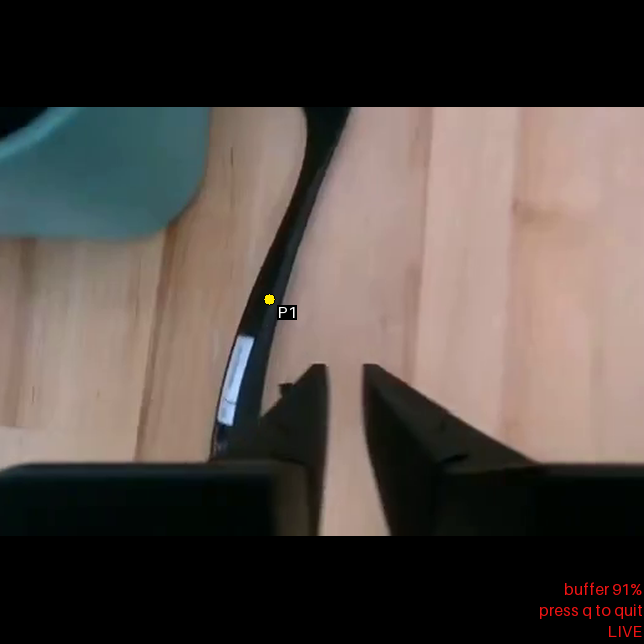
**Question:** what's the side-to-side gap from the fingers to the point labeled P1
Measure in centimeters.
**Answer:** left: 3.0 cm

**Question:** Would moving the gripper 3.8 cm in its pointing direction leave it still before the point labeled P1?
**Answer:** yes

